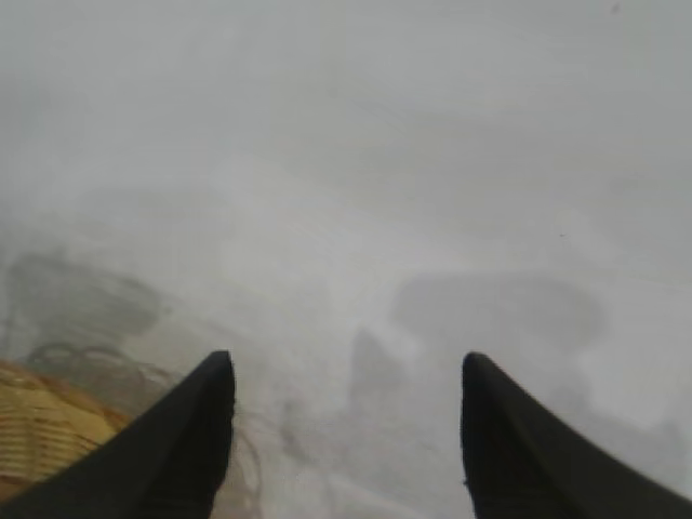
* **the spot at pixel column 209, row 377 → the spot at pixel column 420, row 197 length (meters):** 0.166
* **the spot at pixel column 291, row 143 camera depth (meters):** 0.278
* **the spot at pixel column 209, row 377 distance from viewpoint (meters):** 0.105
* **the spot at pixel column 657, row 314 → the spot at pixel column 287, row 262 length (meters):** 0.157
* **the spot at pixel column 420, row 197 z-depth (meters):** 0.253
* **greater camera distance (the spot at pixel column 657, row 314, the spot at pixel column 287, row 262):** spot at pixel column 287, row 262
